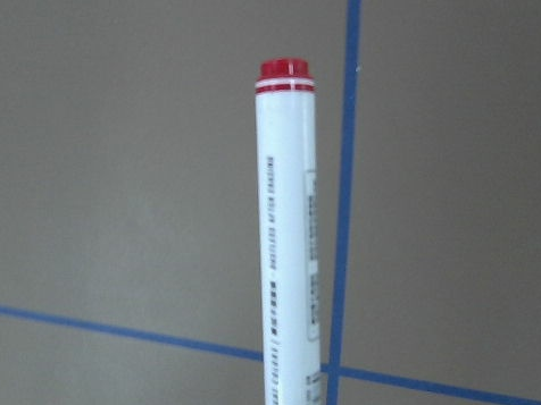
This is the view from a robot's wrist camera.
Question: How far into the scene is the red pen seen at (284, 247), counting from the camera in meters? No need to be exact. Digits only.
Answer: 0.12

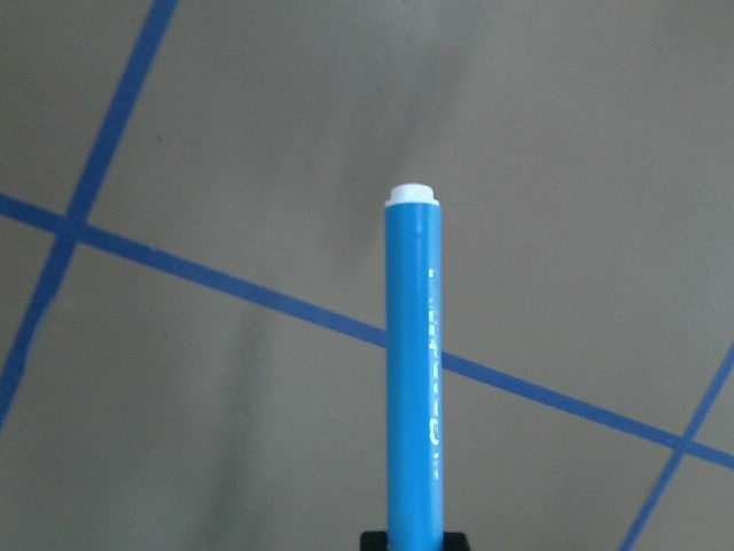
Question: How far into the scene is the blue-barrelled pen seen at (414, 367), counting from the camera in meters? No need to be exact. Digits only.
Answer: 0.13

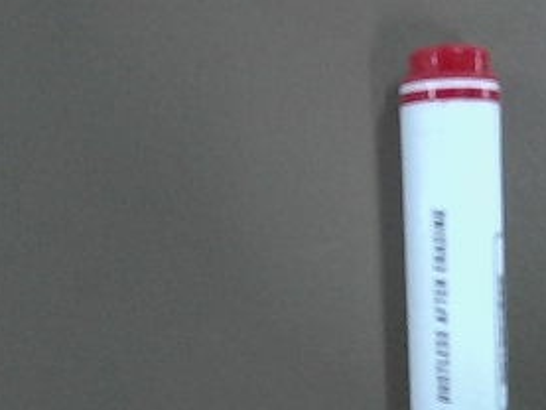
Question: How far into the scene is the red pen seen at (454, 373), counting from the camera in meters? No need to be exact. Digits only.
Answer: 0.14

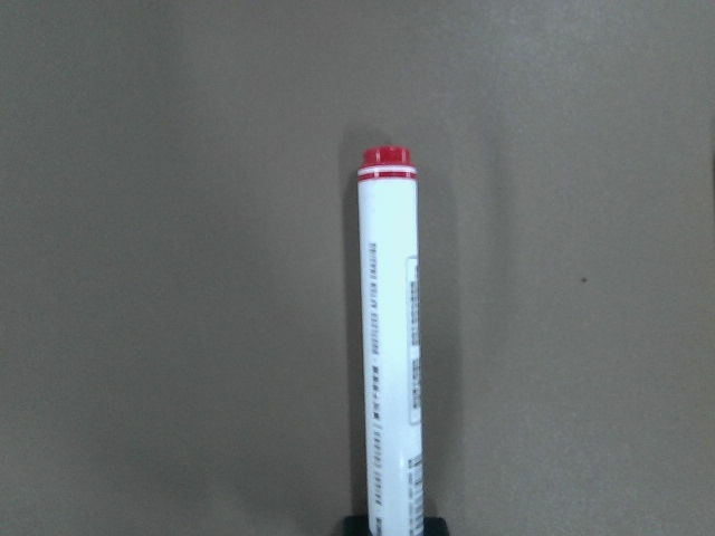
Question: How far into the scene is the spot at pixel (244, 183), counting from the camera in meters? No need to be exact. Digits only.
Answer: 0.15

